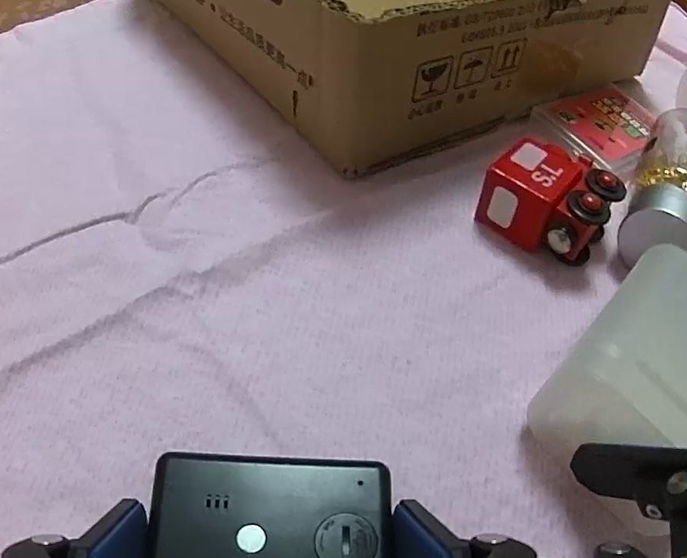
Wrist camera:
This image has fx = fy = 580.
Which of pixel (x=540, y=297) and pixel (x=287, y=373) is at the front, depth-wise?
Looking at pixel (x=540, y=297) and pixel (x=287, y=373), what sits nearer the lens is pixel (x=287, y=373).

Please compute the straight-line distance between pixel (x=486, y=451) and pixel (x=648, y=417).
Pixel (x=486, y=451) and pixel (x=648, y=417) sit about 53 mm from each other.

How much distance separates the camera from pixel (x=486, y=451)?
In this image, the depth of pixel (x=486, y=451) is roughly 171 mm.

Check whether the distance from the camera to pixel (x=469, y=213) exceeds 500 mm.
No.

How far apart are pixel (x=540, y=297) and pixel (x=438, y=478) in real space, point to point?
The estimated distance from pixel (x=438, y=478) to pixel (x=540, y=297) is 86 mm.

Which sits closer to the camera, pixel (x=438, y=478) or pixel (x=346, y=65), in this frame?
Pixel (x=438, y=478) and pixel (x=346, y=65) differ in depth, and the closer of them is pixel (x=438, y=478).

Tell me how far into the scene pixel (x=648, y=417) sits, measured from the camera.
By my estimate, pixel (x=648, y=417) is 141 mm from the camera.

